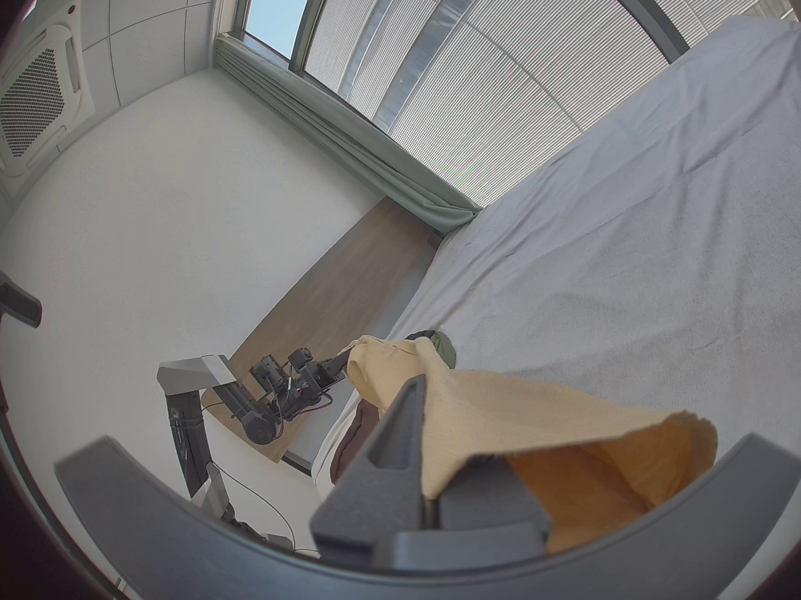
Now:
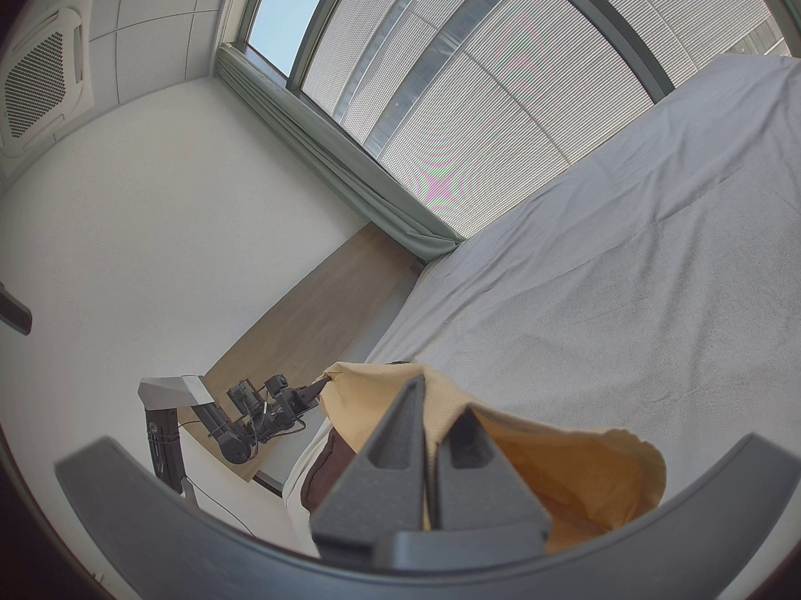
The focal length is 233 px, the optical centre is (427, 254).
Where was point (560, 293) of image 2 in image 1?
[591, 249]
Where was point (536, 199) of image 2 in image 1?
[555, 162]
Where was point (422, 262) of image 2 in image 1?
[439, 234]
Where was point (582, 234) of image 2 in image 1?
[608, 191]
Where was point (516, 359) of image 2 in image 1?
[550, 318]
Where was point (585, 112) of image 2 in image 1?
[599, 72]
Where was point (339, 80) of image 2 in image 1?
[340, 61]
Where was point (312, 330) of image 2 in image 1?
[334, 307]
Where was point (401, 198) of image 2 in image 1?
[415, 169]
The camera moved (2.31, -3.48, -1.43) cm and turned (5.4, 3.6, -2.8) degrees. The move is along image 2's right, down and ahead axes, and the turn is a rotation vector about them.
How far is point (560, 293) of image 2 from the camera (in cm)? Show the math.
In image 1: (591, 249)
Lens distortion: too large to triangulate
Depth by eye ≈ 42.3 cm
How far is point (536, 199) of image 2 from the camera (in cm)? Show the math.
In image 1: (555, 162)
Lens distortion: too large to triangulate
Depth by eye ≈ 94.2 cm
